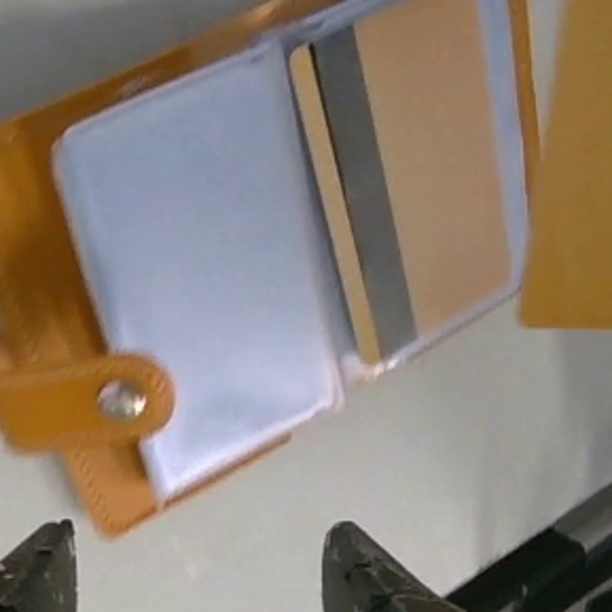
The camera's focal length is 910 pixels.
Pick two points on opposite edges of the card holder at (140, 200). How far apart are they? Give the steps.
True size: about 9.8 cm
Edge pixels: (195, 38), (351, 388)
Apparent size = sqrt((351 - 195)^2 + (388 - 38)^2) = 383 px
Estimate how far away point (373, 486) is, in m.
0.28
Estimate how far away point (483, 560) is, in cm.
32.6
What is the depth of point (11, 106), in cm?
18.6
